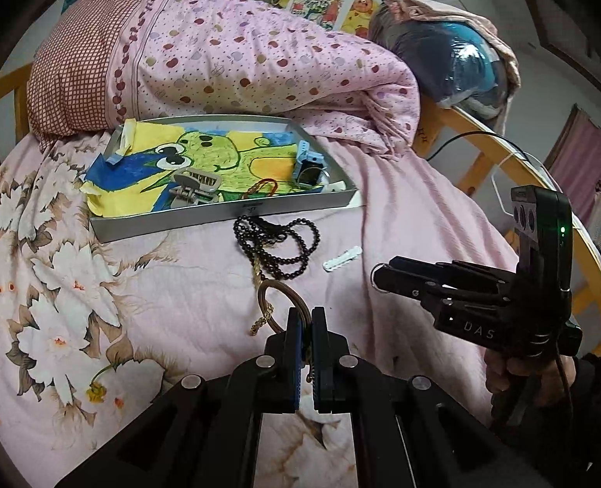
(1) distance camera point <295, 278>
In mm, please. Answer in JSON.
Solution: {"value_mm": 238}
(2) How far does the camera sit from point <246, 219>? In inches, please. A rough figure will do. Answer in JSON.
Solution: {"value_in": 11}
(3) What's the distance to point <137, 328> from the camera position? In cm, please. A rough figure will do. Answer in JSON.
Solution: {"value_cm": 14}
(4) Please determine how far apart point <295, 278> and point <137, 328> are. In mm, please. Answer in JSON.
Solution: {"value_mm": 156}
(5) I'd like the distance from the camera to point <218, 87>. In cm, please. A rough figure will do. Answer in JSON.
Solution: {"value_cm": 33}
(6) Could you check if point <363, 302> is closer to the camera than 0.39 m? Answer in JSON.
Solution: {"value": true}
